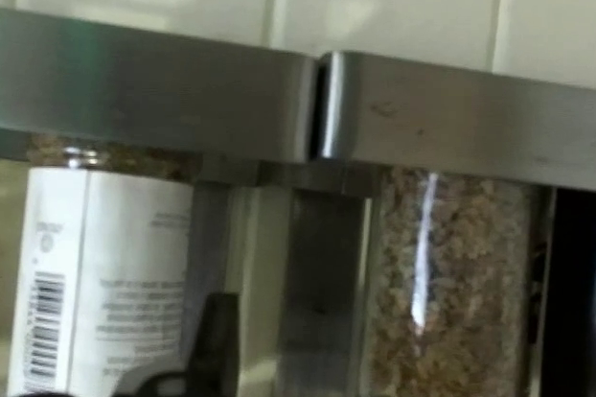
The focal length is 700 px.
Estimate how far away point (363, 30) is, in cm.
24.6
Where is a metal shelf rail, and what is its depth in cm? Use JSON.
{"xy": [595, 137], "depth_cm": 17.0}
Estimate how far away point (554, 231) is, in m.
0.219
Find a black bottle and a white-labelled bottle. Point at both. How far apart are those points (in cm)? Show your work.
Black bottle: pixel (589, 328), depth ≈ 20.7 cm
White-labelled bottle: pixel (96, 268), depth ≈ 16.0 cm
Gap across the image ≈ 13.4 cm
Depth gap = 20.7 − 16.0 = 4.7 cm
Total distance = √(gap across the image² + depth gap²) = √(13.4² + 4.7²) = 14.2 cm
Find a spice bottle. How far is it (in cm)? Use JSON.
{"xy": [441, 298], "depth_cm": 16.9}
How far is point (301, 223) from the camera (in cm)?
24.4
